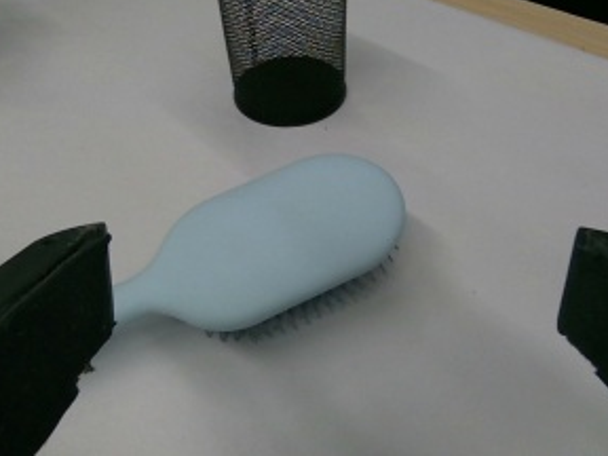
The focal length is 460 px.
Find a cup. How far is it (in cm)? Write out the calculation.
Position in the image: (286, 36)
Edge pixels: (224, 38), (345, 38)
Size in pixels = 345 - 224 = 121 px
Real size ≈ 7.6 cm
Depth = focal length * real size / size in pixels = 460 * 7.6 / 121 = 28.9 cm
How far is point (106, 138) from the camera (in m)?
0.322
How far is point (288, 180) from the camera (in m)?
0.224
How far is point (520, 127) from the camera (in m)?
0.296
